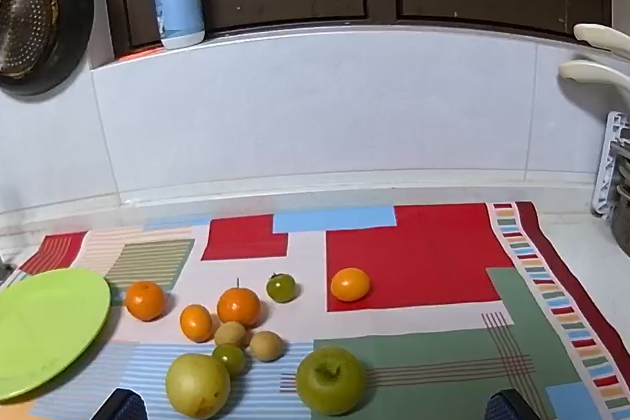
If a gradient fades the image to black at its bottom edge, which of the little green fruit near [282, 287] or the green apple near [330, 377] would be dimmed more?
the green apple
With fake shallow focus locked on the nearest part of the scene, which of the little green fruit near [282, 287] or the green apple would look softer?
the little green fruit
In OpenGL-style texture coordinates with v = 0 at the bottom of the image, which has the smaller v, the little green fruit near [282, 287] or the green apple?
the green apple
